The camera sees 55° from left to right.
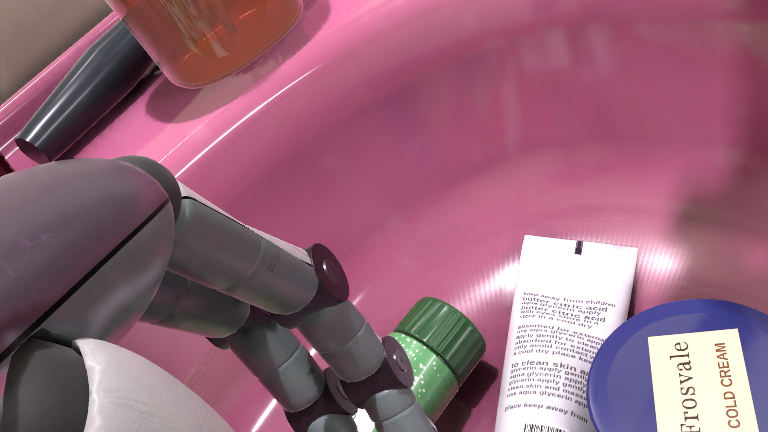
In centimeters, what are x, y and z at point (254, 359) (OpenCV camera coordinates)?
(-3.3, 3.6, 18.7)

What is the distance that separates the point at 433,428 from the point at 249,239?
74mm

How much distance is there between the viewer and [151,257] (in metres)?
0.108

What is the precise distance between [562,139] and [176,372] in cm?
17.1

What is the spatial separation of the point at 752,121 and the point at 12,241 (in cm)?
24.1

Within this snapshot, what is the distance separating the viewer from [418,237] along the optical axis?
0.990ft

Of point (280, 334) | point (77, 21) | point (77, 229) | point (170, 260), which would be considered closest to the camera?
point (77, 229)

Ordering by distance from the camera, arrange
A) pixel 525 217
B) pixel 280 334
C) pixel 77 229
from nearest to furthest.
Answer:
1. pixel 77 229
2. pixel 280 334
3. pixel 525 217

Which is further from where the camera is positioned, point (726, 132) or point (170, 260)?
point (726, 132)

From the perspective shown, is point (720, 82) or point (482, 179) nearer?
point (720, 82)

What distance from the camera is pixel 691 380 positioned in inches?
7.63

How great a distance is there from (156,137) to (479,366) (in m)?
0.141

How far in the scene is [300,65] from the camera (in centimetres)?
26.3

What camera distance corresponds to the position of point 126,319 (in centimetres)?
10.4

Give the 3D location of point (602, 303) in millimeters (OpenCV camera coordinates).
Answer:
(76, 30, 255)

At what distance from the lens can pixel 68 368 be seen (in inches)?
3.17

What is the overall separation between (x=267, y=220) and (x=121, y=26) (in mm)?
96

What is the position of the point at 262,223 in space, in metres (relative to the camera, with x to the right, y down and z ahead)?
(-0.044, 0.003, 0.267)

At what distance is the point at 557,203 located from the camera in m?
0.299

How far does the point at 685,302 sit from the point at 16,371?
183mm

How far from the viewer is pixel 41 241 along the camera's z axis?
0.089 metres

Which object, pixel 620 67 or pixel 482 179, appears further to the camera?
pixel 482 179

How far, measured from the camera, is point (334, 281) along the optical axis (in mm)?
173
